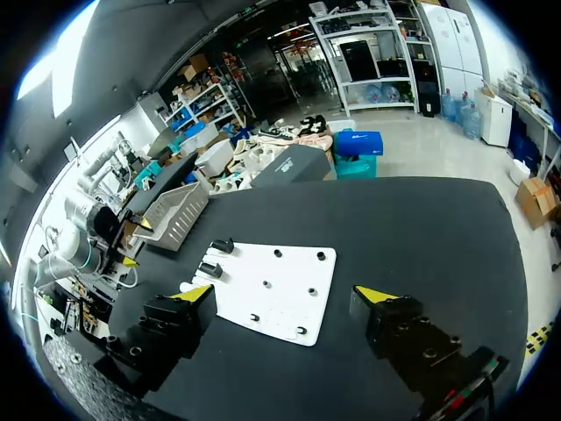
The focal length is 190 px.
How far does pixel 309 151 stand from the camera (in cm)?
80.9

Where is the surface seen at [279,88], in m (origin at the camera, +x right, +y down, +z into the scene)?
(-0.123, -3.223, 3.672)

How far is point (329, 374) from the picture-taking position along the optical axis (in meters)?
0.174

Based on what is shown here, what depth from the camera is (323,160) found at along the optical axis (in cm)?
80.1

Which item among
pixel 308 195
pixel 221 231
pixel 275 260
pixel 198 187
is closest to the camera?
pixel 275 260

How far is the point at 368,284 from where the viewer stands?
0.776ft

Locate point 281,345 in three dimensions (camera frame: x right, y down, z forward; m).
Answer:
(-0.004, 0.182, 0.226)

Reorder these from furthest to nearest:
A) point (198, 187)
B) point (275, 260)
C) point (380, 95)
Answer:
point (380, 95) → point (198, 187) → point (275, 260)

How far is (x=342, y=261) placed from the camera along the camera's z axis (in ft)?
0.919

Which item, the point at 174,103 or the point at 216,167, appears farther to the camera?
the point at 174,103

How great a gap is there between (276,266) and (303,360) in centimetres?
16.5

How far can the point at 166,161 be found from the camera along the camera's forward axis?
9.974 ft

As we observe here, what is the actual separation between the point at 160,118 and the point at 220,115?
7.038 feet

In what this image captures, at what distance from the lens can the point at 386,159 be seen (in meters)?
1.536

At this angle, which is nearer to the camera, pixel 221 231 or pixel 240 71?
pixel 221 231

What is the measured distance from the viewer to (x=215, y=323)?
289 millimetres

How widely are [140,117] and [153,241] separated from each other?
5029mm

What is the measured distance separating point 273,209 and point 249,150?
843mm

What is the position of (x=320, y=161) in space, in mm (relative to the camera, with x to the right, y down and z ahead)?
(163, -264, 795)

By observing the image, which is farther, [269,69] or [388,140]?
[269,69]

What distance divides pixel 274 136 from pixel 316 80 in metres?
3.384

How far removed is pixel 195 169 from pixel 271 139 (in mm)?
839

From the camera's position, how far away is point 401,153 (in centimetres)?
150.8
